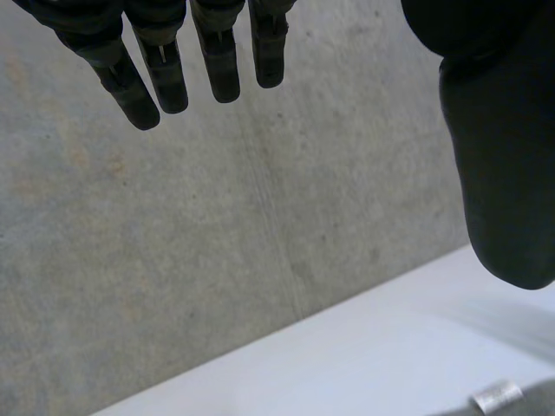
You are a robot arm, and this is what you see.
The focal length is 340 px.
Please estimate how far point <467, 244> lies from point <462, 315>. [centimetres] Digits only. 33.3
Please compare point <462, 315> and point <467, 244> and say which is nearer to the camera. point <462, 315>
does point <228, 266> exceed 35cm in distance from the camera
(Y/N) Y
Tell me the distance from the camera to point <383, 128>. [centimetres] Digits only. 76.8
distance camera point <57, 206>
[centimetres] Digits only. 56.7
